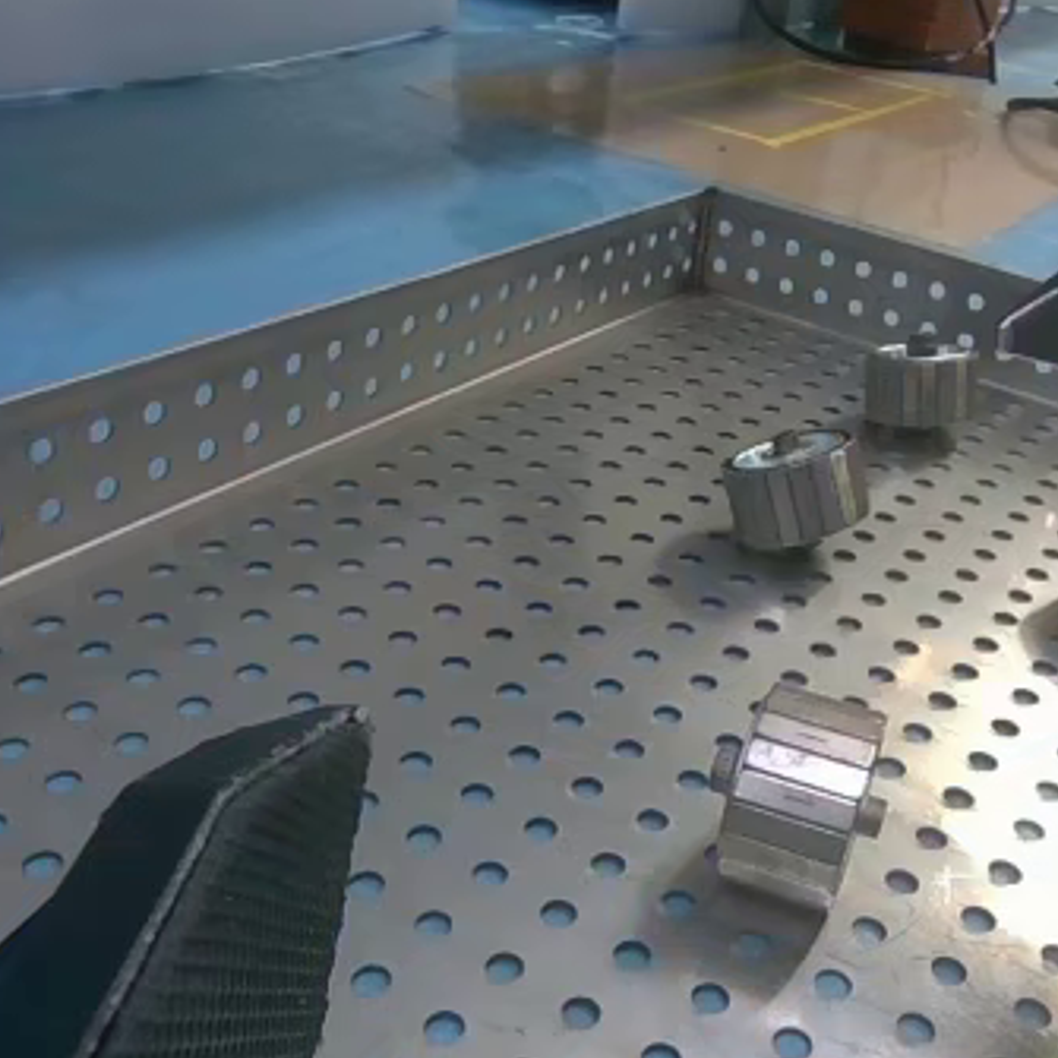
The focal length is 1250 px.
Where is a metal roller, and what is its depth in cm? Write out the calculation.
Position in the image: (797, 487)
Edges: (731, 501), (864, 476)
Size in pixels = √((864 − 731)² + (501 − 476)²) = 135 px
Actual size ≈ 3.5 cm
Distance = focal length × actual size / size in pixels = 1250 × 3.5 / 135 = 32.4 cm
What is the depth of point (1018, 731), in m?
0.275
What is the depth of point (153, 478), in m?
0.307
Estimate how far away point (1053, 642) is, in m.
0.307
